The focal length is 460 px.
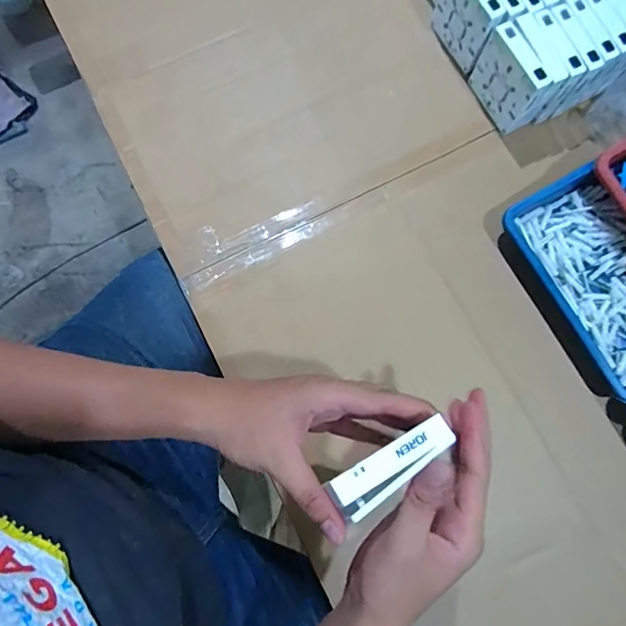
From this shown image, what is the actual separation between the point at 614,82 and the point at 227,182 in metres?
0.480

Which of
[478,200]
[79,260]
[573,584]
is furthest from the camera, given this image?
[79,260]

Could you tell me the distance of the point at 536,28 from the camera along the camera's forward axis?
49.5cm

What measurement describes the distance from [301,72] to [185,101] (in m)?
0.153

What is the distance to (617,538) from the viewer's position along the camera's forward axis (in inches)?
18.27

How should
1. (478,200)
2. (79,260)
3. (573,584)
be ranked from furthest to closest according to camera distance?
1. (79,260)
2. (478,200)
3. (573,584)

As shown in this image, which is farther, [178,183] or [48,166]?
[48,166]

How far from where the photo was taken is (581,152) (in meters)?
0.556

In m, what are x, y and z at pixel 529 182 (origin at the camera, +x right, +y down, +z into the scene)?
(0.257, -0.154, 0.540)

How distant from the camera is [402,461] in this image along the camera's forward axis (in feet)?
0.930

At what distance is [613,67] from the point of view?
20.27 inches

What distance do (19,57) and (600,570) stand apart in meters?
1.863

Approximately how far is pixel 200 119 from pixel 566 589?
658 mm

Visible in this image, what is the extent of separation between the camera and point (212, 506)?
44.9cm

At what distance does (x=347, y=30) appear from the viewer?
59.6 cm

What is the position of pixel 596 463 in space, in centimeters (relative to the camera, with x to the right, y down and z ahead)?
(29.7, 15.8, 47.8)

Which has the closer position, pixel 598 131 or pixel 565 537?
pixel 565 537

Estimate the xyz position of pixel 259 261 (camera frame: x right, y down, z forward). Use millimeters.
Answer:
(-61, -60, 525)

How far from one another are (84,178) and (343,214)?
3.504ft

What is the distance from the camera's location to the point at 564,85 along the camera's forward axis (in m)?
0.498

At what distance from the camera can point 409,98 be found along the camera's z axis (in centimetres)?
56.6

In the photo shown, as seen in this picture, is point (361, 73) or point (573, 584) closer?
point (573, 584)

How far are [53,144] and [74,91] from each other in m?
0.181
